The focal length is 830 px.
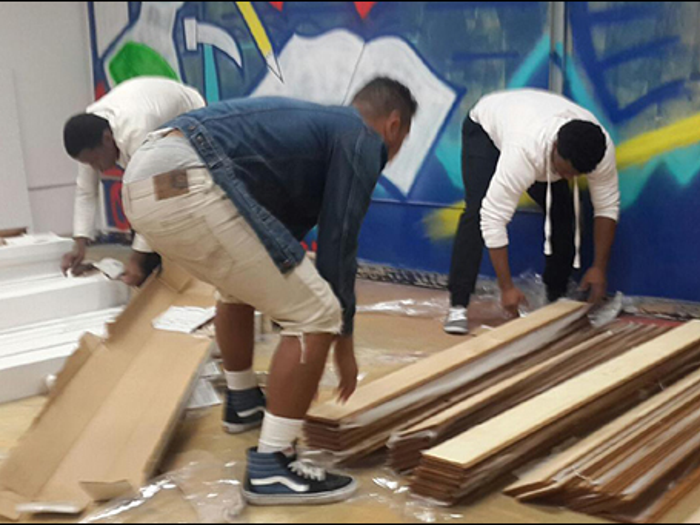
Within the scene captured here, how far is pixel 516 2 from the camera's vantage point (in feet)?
11.8

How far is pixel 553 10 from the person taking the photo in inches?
137

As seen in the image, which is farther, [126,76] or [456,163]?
[126,76]

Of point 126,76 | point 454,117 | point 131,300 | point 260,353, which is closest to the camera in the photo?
point 131,300

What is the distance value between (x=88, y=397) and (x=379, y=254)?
7.62 feet

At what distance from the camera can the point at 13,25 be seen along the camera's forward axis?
417cm

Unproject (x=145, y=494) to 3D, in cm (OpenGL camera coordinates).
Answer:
(-47, -54, -195)

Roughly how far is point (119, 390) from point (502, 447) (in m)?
1.03

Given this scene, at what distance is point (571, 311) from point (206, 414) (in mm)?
1412

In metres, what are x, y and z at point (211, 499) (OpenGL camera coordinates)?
(-0.32, -0.55, -1.94)

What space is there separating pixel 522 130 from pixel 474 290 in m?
0.79

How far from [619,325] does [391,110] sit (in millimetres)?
1626

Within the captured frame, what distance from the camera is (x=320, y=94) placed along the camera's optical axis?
14.4 ft

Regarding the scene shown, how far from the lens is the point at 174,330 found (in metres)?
2.54

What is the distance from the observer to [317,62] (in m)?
4.35

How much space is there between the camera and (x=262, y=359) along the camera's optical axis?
9.80ft

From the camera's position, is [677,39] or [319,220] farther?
[677,39]

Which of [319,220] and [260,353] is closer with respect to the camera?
[319,220]

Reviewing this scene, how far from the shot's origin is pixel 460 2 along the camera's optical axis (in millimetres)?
3774

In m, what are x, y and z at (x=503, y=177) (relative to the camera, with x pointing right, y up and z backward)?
(0.57, 0.31, -3.07)

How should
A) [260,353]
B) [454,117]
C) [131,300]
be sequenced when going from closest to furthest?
1. [131,300]
2. [260,353]
3. [454,117]

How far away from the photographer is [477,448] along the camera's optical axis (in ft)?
6.25

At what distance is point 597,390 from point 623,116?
4.95 feet
